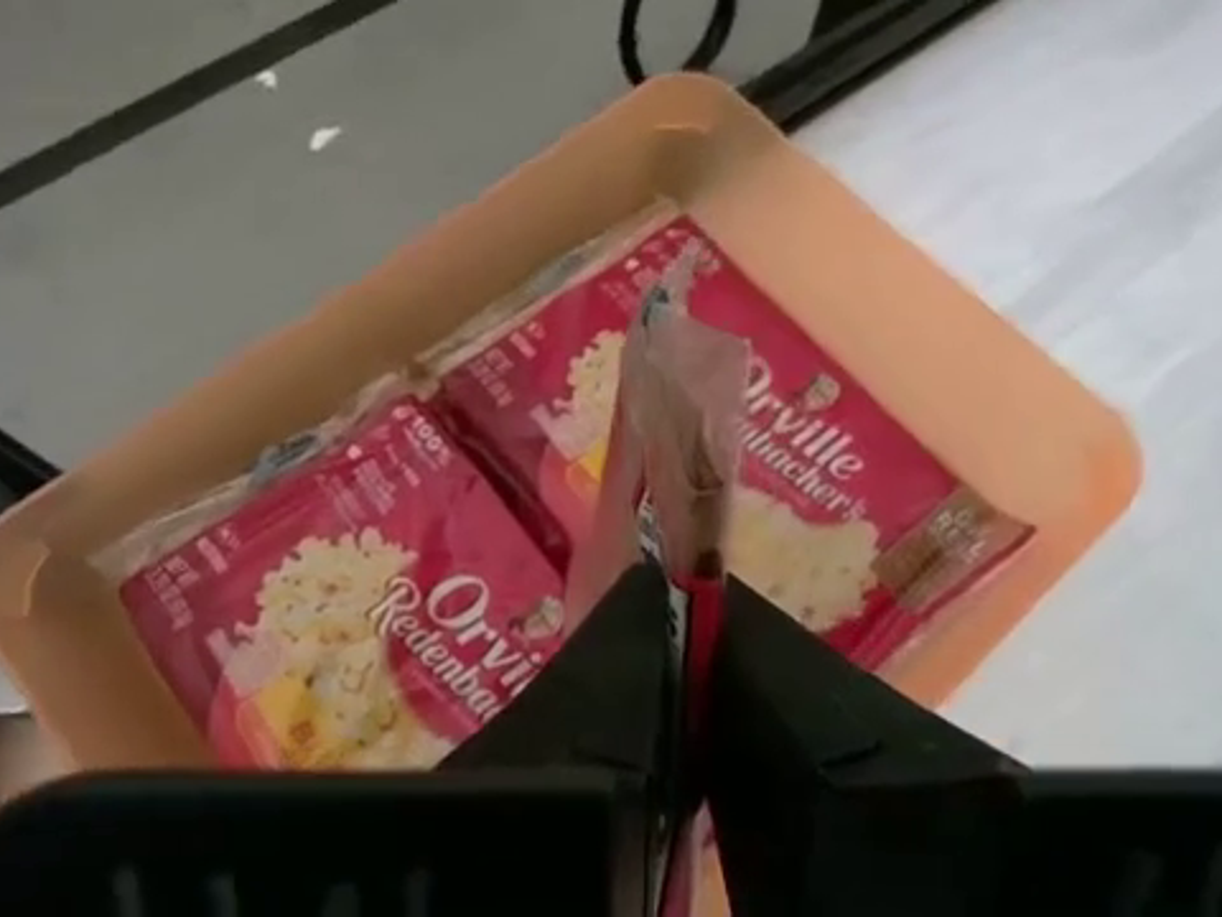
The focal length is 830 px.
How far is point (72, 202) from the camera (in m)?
1.221
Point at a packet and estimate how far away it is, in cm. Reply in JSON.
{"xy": [350, 615], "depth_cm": 23.6}
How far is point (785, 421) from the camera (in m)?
0.250
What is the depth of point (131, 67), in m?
1.342
